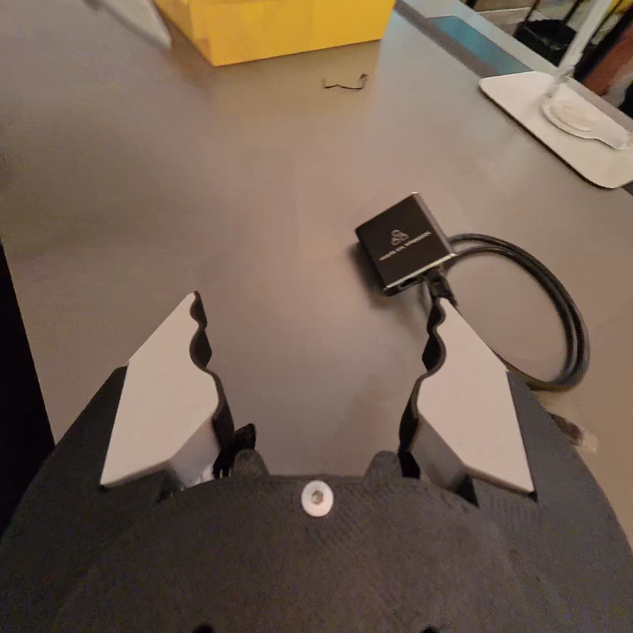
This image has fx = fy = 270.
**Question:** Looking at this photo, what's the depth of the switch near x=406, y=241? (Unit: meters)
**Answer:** 0.186 m.

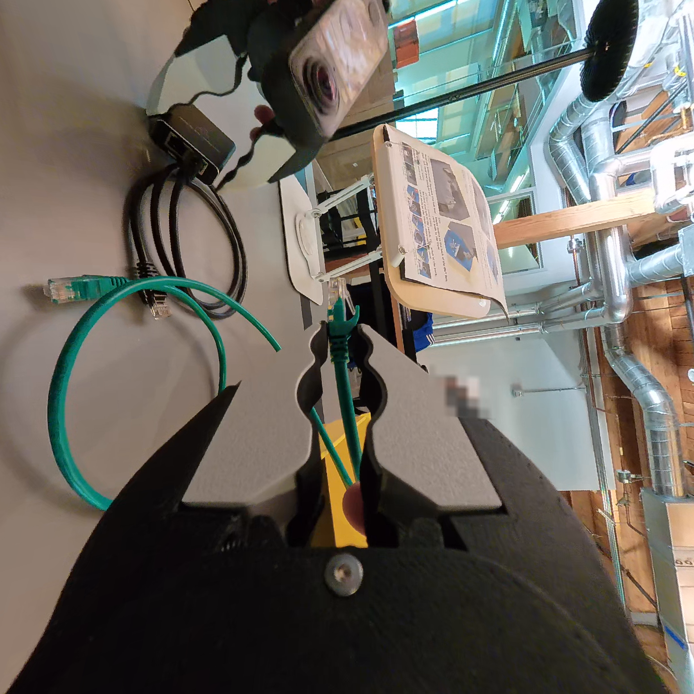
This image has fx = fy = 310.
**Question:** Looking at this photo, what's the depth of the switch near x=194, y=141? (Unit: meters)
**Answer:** 0.265 m.

